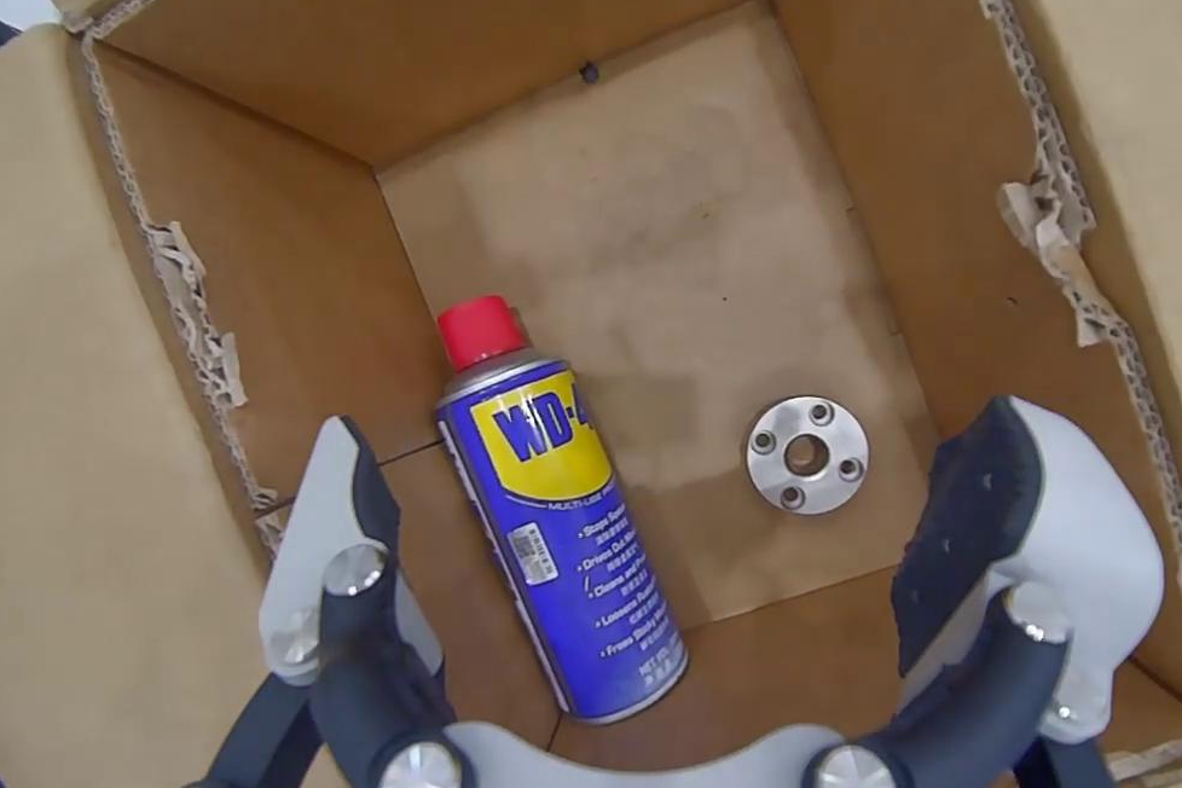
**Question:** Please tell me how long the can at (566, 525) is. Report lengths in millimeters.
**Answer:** 198 mm.

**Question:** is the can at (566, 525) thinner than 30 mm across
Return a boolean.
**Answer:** False

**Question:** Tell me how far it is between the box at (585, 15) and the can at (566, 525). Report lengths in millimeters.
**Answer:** 216 mm.

